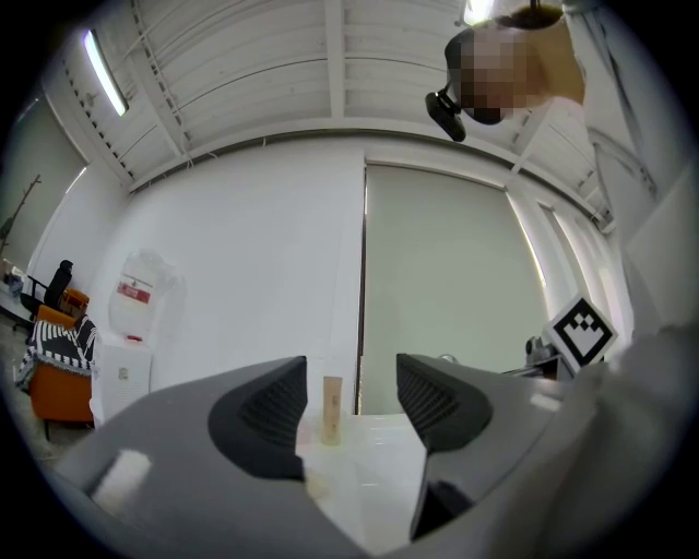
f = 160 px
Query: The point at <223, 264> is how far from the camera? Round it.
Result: 71 centimeters
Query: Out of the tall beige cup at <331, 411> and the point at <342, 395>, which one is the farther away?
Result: The point at <342, 395>
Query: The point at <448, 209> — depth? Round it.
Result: 108 centimeters
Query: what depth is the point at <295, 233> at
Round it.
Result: 78 centimeters
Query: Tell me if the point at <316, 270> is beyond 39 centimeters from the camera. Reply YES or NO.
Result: YES
